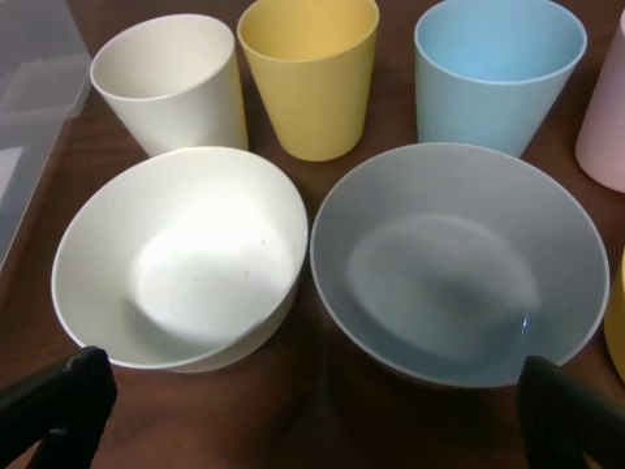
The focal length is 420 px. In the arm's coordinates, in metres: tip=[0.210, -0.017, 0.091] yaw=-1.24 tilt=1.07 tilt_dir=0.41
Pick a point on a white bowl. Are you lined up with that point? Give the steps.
White bowl: at (184, 246)
Spot straight below the gripper: (342, 459)
Offset right in the picture ≈ -0.089 m
Offset up in the picture ≈ 0.113 m
Picture right, in the arm's axes = (cos(yaw), sin(yaw)) = (cos(-1.24), sin(-1.24)) = (0.325, -0.946)
Picture up, in the arm's axes = (-sin(yaw), cos(yaw)) = (0.946, 0.325)
Move = offset right · picture right + offset up · picture up = -0.089 · (0.325, -0.946) + 0.113 · (0.946, 0.325) = (0.078, 0.121) m
Target = tip + move = (0.210, -0.017) + (0.078, 0.121) = (0.288, 0.104) m
Distance to move = √(0.078² + 0.121²) = 0.144 m
Lined up (within 0.02 m)? 0.144 ≥ 0.02, so no
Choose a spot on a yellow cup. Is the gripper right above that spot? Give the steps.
Yellow cup: at (307, 38)
Spot straight below the gripper: (342, 459)
Offset right in the picture ≈ -0.009 m
Offset up in the picture ≈ 0.226 m
Picture right, in the arm's axes = (cos(yaw), sin(yaw)) = (cos(-1.24), sin(-1.24)) = (0.325, -0.946)
Picture up, in the arm's axes = (-sin(yaw), cos(yaw)) = (0.946, 0.325)
Move = offset right · picture right + offset up · picture up = -0.009 · (0.325, -0.946) + 0.226 · (0.946, 0.325) = (0.211, 0.082) m
Target = tip + move = (0.210, -0.017) + (0.211, 0.082) = (0.421, 0.065) m
Distance to move = √(0.211² + 0.082²) = 0.226 m
Lined up (within 0.02 m)? 0.226 ≥ 0.02, so no
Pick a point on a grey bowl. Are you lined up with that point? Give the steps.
Grey bowl: at (458, 255)
Spot straight below the gripper: (342, 459)
Offset right in the picture ≈ 0.066 m
Offset up in the picture ≈ 0.097 m
Picture right, in the arm's axes = (cos(yaw), sin(yaw)) = (cos(-1.24), sin(-1.24)) = (0.325, -0.946)
Picture up, in the arm's axes = (-sin(yaw), cos(yaw)) = (0.946, 0.325)
Move = offset right · picture right + offset up · picture up = 0.066 · (0.325, -0.946) + 0.097 · (0.946, 0.325) = (0.113, -0.031) m
Target = tip + move = (0.210, -0.017) + (0.113, -0.031) = (0.323, -0.048) m
Distance to move = √(0.113² + (-0.031)²) = 0.117 m
Lined up (within 0.02 m)? 0.117 ≥ 0.02, so no
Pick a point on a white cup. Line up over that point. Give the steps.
White cup: at (163, 69)
Spot straight below the gripper: (342, 459)
Offset right in the picture ≈ -0.096 m
Offset up in the picture ≈ 0.201 m
Picture right, in the arm's axes = (cos(yaw), sin(yaw)) = (cos(-1.24), sin(-1.24)) = (0.325, -0.946)
Picture up, in the arm's axes = (-sin(yaw), cos(yaw)) = (0.946, 0.325)
Move = offset right · picture right + offset up · picture up = -0.096 · (0.325, -0.946) + 0.201 · (0.946, 0.325) = (0.159, 0.156) m
Target = tip + move = (0.210, -0.017) + (0.159, 0.156) = (0.369, 0.139) m
Distance to move = √(0.159² + 0.156²) = 0.223 m
Lined up to begin with (within 0.02 m)? 0.223 ≥ 0.02, so no
